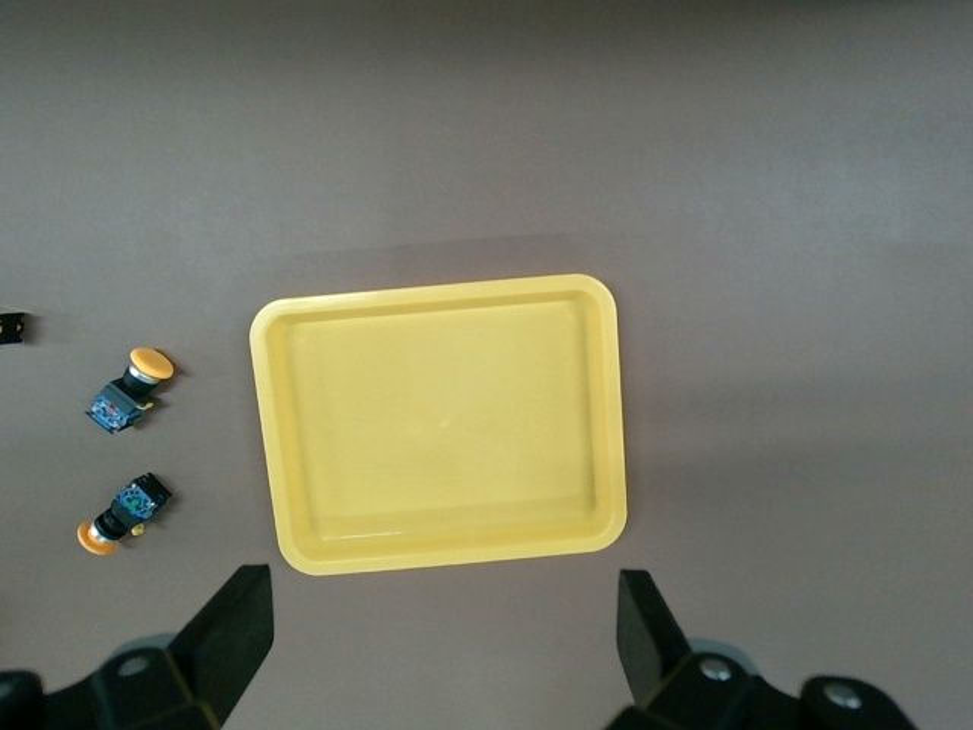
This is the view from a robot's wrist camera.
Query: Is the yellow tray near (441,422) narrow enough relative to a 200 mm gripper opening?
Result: Nope.
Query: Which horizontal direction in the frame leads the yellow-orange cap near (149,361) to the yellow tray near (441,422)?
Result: Right.
